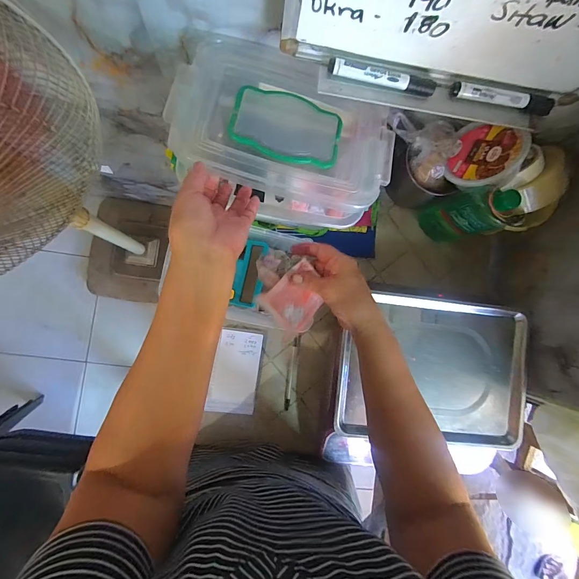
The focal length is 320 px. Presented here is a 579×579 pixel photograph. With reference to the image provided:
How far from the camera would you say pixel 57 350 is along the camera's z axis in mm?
1174

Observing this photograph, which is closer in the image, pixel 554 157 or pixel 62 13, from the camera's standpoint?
pixel 62 13

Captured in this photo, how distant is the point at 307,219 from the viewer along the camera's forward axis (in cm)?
49.2

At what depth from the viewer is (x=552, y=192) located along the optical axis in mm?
523

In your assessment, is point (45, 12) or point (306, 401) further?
point (306, 401)

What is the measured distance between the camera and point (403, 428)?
366mm

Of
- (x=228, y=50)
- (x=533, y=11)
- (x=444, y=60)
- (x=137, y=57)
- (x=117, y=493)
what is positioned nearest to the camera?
(x=117, y=493)

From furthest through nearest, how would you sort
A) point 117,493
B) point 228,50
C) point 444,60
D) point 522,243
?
point 522,243 → point 228,50 → point 444,60 → point 117,493

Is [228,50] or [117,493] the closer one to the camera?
[117,493]

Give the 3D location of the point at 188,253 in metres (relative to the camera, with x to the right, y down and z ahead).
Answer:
(-0.093, -0.033, 0.300)

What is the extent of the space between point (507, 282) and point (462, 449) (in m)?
0.33

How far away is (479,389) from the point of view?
547mm

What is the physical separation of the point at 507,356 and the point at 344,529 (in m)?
0.44

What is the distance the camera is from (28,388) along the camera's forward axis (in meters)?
1.16

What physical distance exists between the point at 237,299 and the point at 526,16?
1.655ft

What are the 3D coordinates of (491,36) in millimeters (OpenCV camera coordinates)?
(219, -274, 350)

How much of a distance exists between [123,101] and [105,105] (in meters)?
0.04

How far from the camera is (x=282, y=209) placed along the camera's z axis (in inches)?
19.39

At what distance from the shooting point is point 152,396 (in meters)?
0.29

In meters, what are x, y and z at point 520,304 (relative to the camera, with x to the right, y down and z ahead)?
(0.423, 0.028, 0.593)

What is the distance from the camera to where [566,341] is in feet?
1.64

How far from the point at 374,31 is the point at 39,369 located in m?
1.40

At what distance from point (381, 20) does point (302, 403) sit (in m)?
0.58
